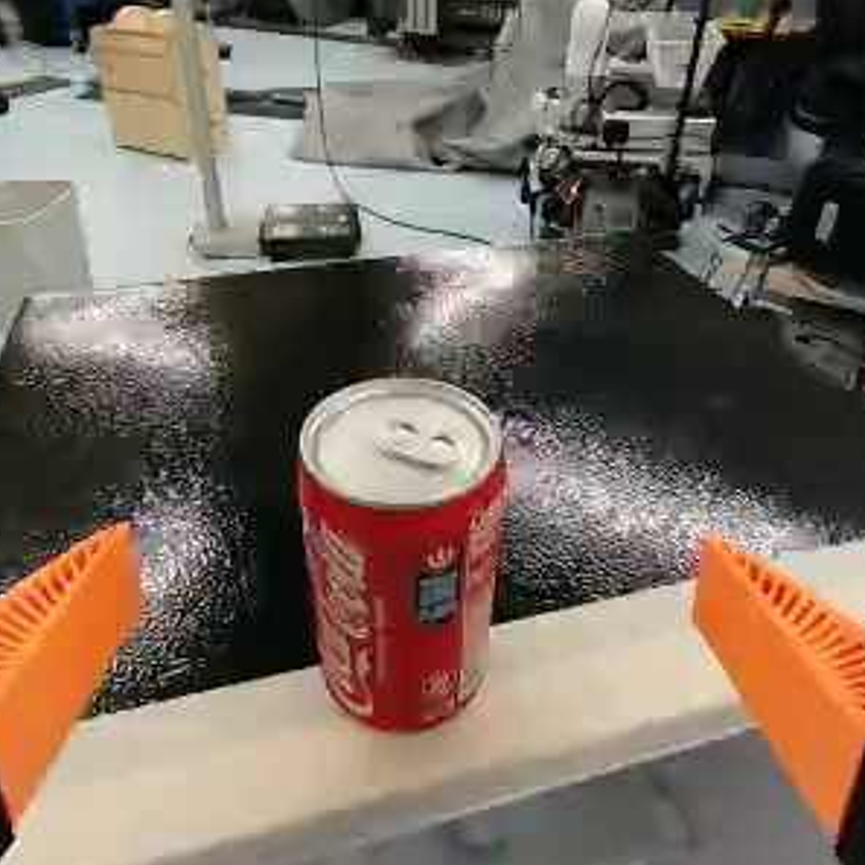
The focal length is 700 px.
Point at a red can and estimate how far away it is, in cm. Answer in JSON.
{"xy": [400, 452], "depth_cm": 18.4}
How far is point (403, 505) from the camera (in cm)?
17.1
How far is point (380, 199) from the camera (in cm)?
294.6
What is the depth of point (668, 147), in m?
2.15
